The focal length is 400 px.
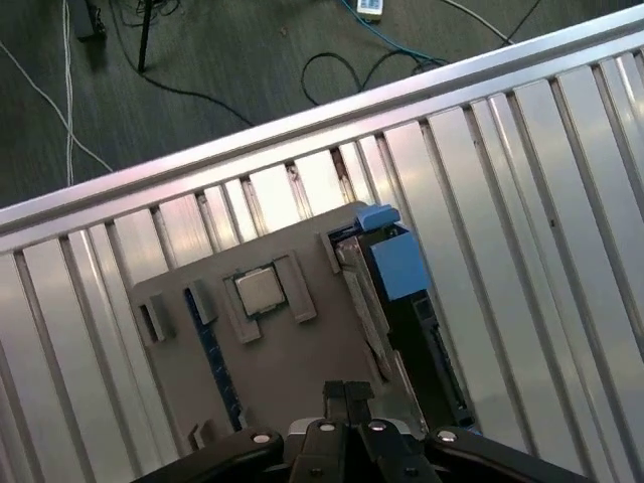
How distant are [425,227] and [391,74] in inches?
39.78

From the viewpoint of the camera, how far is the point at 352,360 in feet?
1.06

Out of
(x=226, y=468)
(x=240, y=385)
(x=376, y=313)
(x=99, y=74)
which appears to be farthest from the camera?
(x=99, y=74)

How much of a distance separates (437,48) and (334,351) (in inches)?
46.21

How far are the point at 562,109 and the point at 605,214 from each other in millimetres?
99

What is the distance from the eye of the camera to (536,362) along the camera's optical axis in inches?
13.25

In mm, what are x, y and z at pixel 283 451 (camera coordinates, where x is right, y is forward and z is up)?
(-10, 109, -56)

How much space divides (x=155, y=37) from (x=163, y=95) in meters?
0.18

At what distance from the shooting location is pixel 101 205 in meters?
0.33

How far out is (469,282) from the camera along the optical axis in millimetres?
338

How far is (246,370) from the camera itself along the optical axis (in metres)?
0.32

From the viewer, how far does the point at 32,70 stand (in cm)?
118.6

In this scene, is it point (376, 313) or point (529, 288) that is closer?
point (376, 313)

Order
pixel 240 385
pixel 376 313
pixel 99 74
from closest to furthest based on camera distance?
1. pixel 376 313
2. pixel 240 385
3. pixel 99 74

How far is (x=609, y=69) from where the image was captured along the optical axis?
34.4 centimetres

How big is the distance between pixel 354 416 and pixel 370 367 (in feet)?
0.63

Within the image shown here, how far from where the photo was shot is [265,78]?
1197 mm

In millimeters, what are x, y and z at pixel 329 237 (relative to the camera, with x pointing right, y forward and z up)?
(7, 298, 6)

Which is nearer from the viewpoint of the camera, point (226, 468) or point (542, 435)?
point (226, 468)

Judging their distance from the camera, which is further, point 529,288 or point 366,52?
point 366,52

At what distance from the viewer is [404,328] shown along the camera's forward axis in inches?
7.09

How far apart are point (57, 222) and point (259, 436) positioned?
309mm

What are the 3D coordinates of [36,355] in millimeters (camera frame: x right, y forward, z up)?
(-236, 330, -92)
